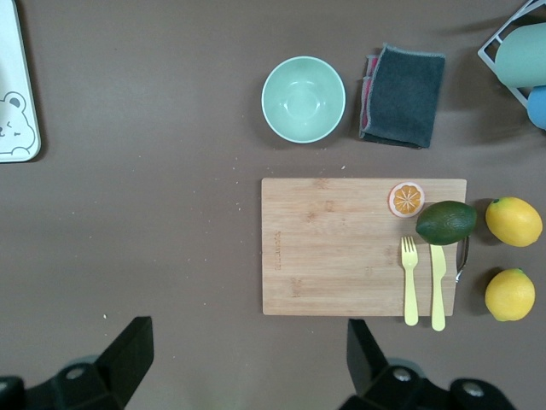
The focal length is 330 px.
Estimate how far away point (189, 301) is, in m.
0.590
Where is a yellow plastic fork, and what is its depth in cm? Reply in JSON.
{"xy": [410, 258], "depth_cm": 53.6}
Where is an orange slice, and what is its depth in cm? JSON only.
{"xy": [406, 198], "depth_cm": 52.6}
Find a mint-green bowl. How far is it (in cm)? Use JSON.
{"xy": [304, 91], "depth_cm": 50.5}
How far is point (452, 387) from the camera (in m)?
0.098
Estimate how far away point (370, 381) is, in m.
0.113
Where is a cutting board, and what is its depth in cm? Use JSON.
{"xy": [333, 264], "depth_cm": 55.4}
